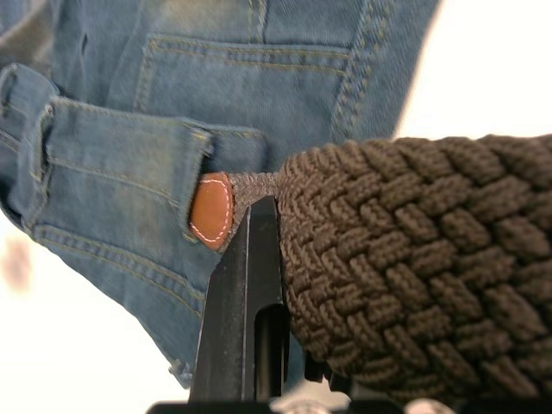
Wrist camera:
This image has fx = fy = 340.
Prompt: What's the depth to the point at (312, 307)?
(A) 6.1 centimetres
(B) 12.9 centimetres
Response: A

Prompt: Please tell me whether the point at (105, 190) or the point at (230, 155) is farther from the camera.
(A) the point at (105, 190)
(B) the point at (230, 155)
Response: A

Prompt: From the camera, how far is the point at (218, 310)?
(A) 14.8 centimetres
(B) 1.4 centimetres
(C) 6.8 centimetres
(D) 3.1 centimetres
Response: C

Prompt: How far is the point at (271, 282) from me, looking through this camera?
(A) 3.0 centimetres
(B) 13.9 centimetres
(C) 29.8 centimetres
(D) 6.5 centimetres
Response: D

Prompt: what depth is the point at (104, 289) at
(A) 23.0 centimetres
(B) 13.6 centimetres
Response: A

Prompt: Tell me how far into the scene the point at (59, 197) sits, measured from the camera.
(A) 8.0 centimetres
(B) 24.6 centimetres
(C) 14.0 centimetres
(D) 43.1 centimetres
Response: B

